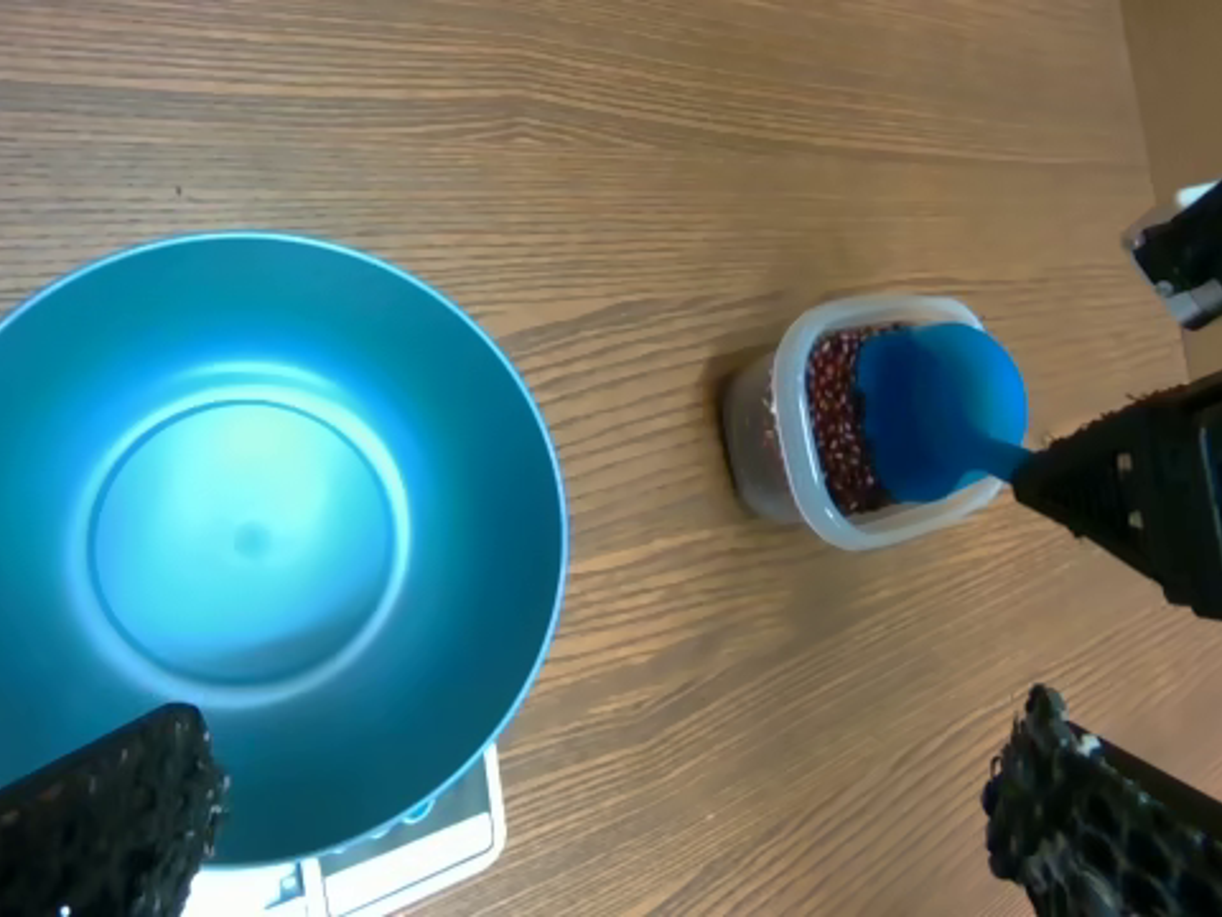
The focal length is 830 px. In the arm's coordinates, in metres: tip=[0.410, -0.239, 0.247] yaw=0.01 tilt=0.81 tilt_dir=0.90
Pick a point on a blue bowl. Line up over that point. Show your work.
Blue bowl: at (227, 500)
Where the gripper would land: (253, 634)
Gap right in the image ≈ -0.011 m
Gap up in the image ≈ 0.045 m
Image right, in the arm's axes = (cos(yaw), sin(yaw)) = (cos(0.01), sin(0.01)) = (1.000, 0.010)
Image up, in the arm's axes = (-sin(yaw), cos(yaw)) = (-0.010, 1.000)
Move = gap right × image right + gap up × image up = -0.011 × (1.000, 0.010) + 0.045 × (-0.010, 1.000) = (-0.011, 0.045) m
Target = tip + move = (0.410, -0.239) + (-0.011, 0.045) = (0.399, -0.194) m
Distance to move = √((-0.011)² + 0.045²) = 0.046 m
Already lined up (within 0.02 m)? 0.046 ≥ 0.02, so no
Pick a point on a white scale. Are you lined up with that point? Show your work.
White scale: at (375, 877)
Where the gripper would land: (253, 634)
Gap right in the image ≈ 0.052 m
Gap up in the image ≈ -0.092 m
Image right, in the arm's axes = (cos(yaw), sin(yaw)) = (cos(0.01), sin(0.01)) = (1.000, 0.010)
Image up, in the arm's axes = (-sin(yaw), cos(yaw)) = (-0.010, 1.000)
Move = gap right × image right + gap up × image up = 0.052 × (1.000, 0.010) + (-0.092) × (-0.010, 1.000) = (0.053, -0.091) m
Target = tip + move = (0.410, -0.239) + (0.053, -0.091) = (0.463, -0.330) m
Distance to move = √(0.053² + (-0.091)²) = 0.105 m
Lined up (within 0.02 m)? 0.105 ≥ 0.02, so no
